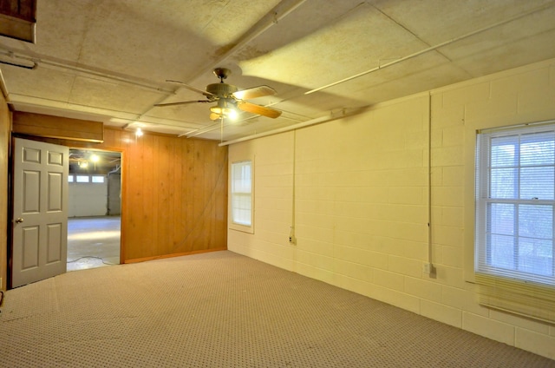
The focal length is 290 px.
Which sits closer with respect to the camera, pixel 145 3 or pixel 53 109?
pixel 145 3

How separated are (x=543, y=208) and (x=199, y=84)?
3.33 metres

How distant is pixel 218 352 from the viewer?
2.37 metres

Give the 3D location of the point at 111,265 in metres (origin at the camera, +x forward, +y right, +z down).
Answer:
(5.12, -2.97, 1.45)

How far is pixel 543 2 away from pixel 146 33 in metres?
2.51

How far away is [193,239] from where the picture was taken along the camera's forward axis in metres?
6.09

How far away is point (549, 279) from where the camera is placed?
235 cm

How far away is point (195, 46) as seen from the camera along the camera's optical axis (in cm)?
221

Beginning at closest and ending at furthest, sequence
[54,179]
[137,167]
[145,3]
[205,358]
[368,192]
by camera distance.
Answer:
[145,3], [205,358], [368,192], [54,179], [137,167]

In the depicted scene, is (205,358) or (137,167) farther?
(137,167)

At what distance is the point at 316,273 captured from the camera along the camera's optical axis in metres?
4.36

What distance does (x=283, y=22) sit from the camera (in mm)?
1878

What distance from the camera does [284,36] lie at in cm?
205

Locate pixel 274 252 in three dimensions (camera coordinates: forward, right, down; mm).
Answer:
(5188, -55, 1235)

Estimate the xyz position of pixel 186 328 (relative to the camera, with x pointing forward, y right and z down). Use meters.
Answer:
(2.78, -0.89, 1.41)

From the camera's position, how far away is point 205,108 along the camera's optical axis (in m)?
3.88

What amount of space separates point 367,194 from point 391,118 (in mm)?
988

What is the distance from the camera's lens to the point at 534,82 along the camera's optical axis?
2.45 metres

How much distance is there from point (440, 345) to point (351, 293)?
4.28 feet

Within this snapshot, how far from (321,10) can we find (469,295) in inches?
113

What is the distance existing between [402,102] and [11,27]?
11.1 ft

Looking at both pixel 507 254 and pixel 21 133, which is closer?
pixel 507 254

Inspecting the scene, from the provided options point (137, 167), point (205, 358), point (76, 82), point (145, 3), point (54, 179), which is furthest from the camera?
point (137, 167)
